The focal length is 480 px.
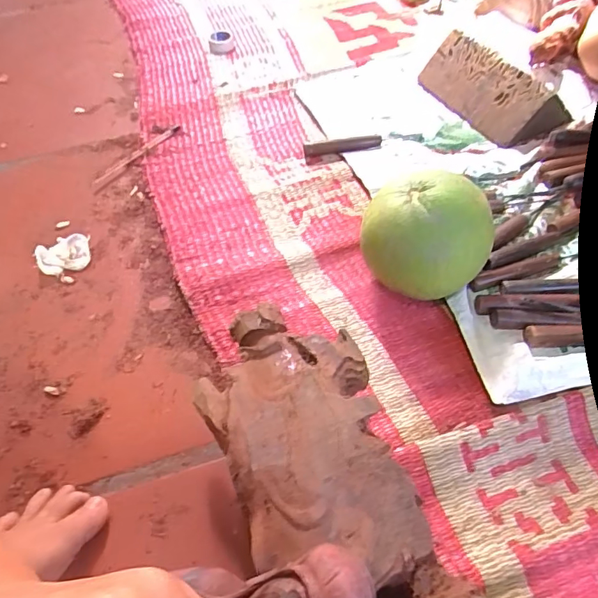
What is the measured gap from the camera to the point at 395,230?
18.44 inches

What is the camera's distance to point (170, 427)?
1.575 feet

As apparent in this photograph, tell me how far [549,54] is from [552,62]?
4.5 cm

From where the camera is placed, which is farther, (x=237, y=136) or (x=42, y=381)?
(x=237, y=136)

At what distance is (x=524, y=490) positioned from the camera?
424 mm

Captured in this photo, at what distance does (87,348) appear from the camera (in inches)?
20.78

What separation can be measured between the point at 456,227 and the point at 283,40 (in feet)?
2.073

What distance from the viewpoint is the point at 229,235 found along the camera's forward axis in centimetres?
61.2

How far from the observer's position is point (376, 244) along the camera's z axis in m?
0.484

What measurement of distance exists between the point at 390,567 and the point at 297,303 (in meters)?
0.297

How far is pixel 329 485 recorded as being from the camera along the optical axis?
1.144 feet

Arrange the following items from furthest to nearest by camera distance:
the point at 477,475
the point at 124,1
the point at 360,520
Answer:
1. the point at 124,1
2. the point at 477,475
3. the point at 360,520

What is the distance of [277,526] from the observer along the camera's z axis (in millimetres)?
341

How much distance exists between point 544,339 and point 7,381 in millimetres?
554

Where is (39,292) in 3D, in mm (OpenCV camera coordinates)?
(-307, -7, 573)

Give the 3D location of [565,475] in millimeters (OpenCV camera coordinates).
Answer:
(236, 156, 430)

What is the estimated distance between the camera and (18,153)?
2.401 feet

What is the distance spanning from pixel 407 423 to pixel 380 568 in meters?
0.166

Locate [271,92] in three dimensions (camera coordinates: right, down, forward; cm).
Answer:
(-4.4, -33.3, 78.1)

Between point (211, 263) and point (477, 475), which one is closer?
point (477, 475)

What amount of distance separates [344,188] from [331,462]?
400 mm

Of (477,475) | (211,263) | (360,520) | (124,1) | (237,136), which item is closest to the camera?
(360,520)

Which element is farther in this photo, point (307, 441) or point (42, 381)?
point (42, 381)
